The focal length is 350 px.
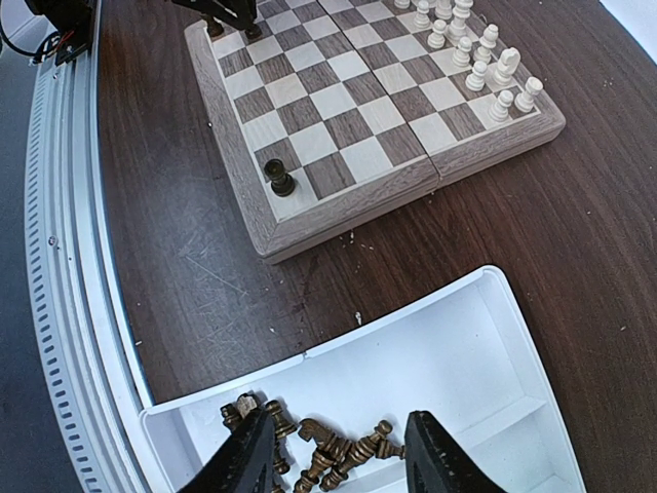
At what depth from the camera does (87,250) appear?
27.9 cm

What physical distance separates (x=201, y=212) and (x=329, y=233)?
112 millimetres

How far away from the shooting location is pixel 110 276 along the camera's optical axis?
0.888 feet

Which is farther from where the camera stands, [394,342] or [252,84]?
[252,84]

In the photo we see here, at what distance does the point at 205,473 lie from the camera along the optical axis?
6.0 cm

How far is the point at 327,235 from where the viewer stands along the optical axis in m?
0.254

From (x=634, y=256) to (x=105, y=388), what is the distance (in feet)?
1.615

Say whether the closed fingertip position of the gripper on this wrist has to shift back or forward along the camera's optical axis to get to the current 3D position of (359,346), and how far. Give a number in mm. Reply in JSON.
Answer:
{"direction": "forward", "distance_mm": 146}

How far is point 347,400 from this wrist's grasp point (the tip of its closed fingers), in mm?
147

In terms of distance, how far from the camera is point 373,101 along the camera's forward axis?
0.264 metres

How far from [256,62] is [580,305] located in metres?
0.354

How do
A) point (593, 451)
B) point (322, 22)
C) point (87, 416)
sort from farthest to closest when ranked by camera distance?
point (322, 22), point (87, 416), point (593, 451)

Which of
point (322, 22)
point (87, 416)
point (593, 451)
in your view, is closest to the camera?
point (593, 451)

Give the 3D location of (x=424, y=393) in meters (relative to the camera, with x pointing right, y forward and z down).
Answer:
(0.064, 0.225, 0.105)

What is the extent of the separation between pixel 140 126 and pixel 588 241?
44.3cm

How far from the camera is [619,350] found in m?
0.218

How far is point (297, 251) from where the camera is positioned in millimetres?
254

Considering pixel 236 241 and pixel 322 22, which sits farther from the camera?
pixel 322 22

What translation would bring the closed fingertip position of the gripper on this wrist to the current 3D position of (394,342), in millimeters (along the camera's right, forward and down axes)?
(41, 145, 15)

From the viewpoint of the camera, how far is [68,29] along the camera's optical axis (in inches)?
14.44

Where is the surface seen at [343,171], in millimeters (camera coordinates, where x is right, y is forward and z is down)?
(7, 249, -53)

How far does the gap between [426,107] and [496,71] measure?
7.8cm

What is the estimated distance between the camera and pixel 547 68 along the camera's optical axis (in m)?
0.293

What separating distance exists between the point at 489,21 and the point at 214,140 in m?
0.329

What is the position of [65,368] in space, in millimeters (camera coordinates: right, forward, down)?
(-255, 248, 118)

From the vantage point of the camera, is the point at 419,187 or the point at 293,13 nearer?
the point at 419,187

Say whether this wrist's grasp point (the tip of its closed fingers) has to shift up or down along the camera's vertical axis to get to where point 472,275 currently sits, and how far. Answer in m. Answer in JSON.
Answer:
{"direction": "up", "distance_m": 0.035}
